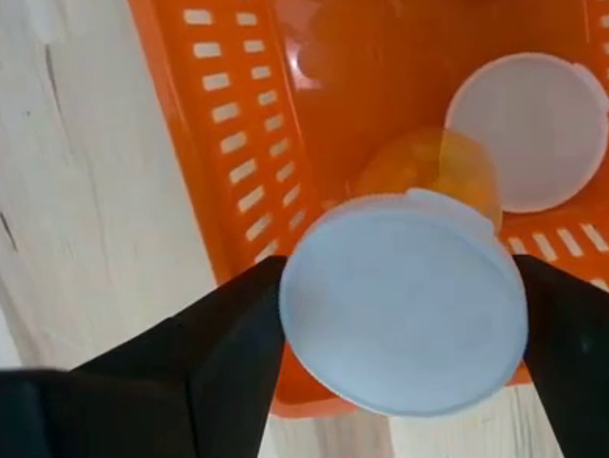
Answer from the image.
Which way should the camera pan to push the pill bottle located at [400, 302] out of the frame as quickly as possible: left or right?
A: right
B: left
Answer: B
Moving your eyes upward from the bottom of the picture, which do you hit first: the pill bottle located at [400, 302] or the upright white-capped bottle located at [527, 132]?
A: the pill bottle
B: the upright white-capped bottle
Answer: A
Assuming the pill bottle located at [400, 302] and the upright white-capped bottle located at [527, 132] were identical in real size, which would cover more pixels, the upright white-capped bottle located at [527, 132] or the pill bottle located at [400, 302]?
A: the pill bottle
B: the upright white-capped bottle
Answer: A
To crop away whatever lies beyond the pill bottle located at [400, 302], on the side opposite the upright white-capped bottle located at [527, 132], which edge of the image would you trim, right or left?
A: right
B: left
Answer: B
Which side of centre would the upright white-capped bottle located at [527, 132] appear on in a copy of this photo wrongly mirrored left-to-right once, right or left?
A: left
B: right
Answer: A
